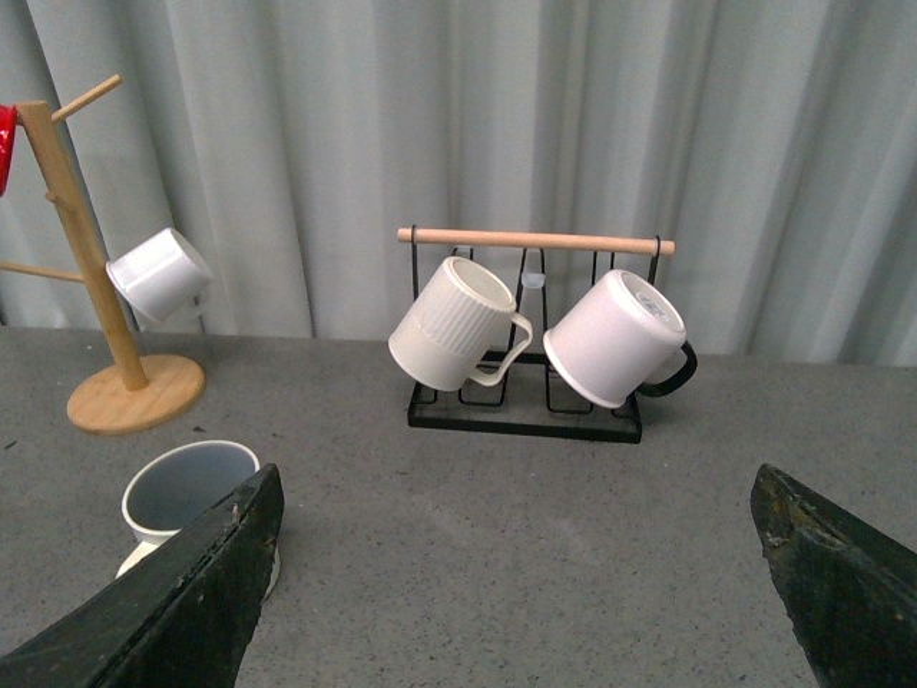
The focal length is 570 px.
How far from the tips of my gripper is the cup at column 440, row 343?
Approx. 15.3 in.
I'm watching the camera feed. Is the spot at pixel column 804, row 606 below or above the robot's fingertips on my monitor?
Below.
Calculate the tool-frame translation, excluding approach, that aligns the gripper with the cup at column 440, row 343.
1.0 in to the left, then 6.6 in down.
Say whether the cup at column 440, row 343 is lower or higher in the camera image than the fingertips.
Higher.
